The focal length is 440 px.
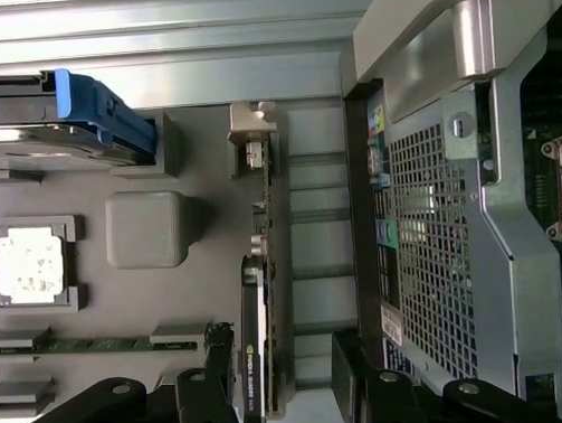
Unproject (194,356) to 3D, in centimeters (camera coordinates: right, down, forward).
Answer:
(-6.0, 10.0, 30.1)

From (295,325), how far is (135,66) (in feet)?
0.699

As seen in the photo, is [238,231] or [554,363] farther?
[238,231]

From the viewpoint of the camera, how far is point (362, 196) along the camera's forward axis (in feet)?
0.966

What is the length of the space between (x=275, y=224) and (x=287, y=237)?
1.3cm

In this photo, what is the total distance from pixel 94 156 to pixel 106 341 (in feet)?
0.467

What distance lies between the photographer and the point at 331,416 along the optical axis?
12.38 inches

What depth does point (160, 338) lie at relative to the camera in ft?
0.911

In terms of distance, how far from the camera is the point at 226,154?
0.991 ft

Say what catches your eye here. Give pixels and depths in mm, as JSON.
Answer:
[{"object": "gpu", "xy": [265, 307], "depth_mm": 229}]

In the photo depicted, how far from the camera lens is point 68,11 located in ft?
0.976

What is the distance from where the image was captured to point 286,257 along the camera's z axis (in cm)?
30.7

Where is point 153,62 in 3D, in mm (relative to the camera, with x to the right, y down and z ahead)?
(-89, -104, 301)

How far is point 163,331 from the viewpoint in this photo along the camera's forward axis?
28.5cm

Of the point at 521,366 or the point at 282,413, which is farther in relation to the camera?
the point at 282,413

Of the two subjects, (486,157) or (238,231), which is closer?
(486,157)

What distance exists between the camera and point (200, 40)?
0.302 m

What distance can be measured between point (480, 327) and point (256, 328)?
10.9 cm
